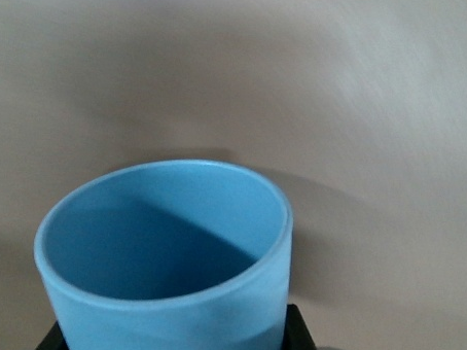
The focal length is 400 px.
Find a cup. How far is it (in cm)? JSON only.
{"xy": [162, 259], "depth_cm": 16.2}
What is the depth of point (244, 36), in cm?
15.1
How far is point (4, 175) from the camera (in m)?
0.18
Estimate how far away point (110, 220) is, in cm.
14.8
